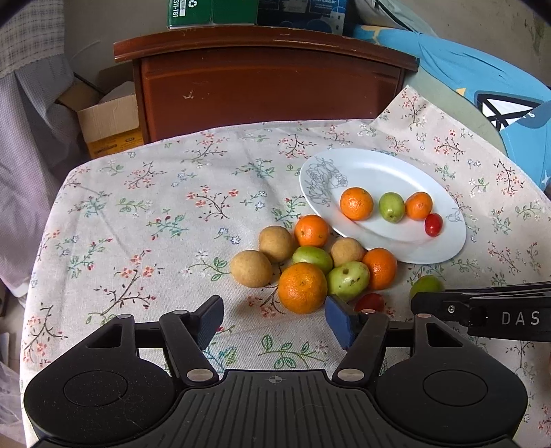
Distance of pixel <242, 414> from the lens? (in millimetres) 47 mm
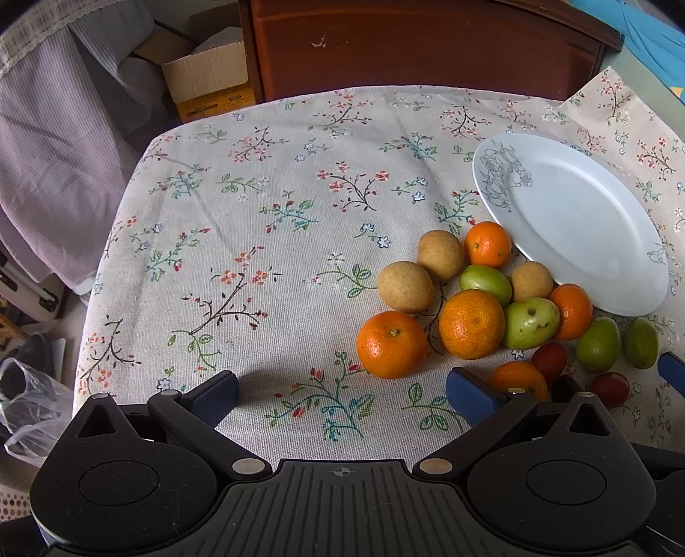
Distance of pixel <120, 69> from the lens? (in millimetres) 264 mm
